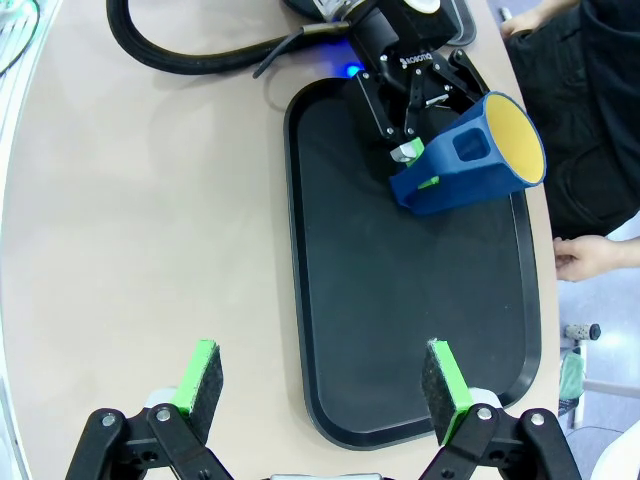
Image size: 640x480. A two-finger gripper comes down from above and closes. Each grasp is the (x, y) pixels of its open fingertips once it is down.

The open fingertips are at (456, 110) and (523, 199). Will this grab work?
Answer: Yes

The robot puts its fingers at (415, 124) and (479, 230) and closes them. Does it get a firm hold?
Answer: No

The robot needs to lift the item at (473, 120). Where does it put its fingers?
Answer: [[458, 105], [516, 202]]

